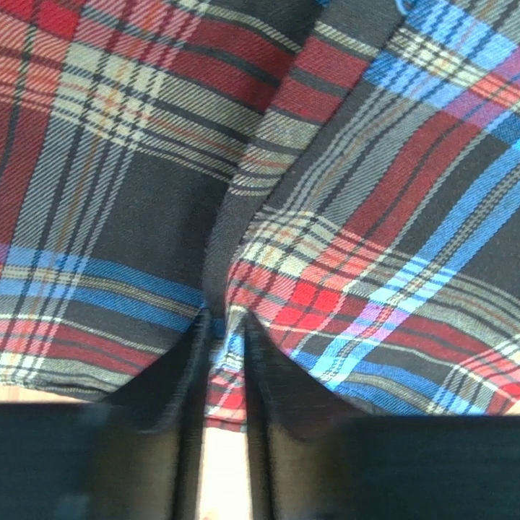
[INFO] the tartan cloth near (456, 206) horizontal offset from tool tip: 72 mm right
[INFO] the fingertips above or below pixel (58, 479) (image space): above
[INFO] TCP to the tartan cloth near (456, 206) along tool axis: 28 mm
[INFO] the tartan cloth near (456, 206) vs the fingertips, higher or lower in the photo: higher
